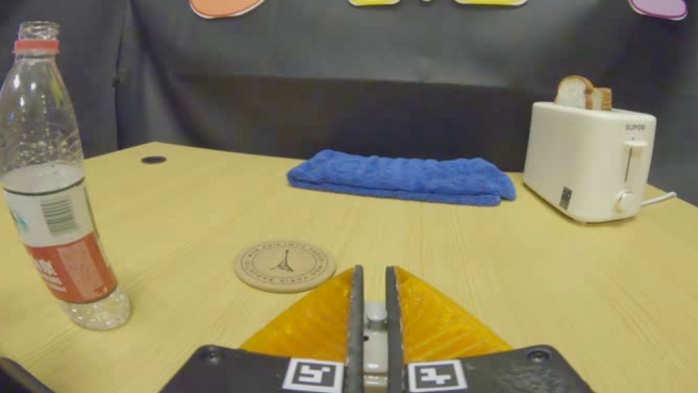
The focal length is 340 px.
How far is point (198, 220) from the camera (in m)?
0.376
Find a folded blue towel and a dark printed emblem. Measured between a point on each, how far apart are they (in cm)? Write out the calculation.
Folded blue towel: at (402, 177), depth ≈ 56.7 cm
Dark printed emblem: at (284, 265), depth ≈ 28.8 cm
Offset in the image plane ≈ 14.6 cm
Depth offset = 56.7 - 28.8 = 27.9 cm
Straight-line distance = √(offset in the image plane² + depth offset²) = √(14.6² + 27.9²) = 31.5 cm
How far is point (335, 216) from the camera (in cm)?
42.9
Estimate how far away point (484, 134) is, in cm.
66.5
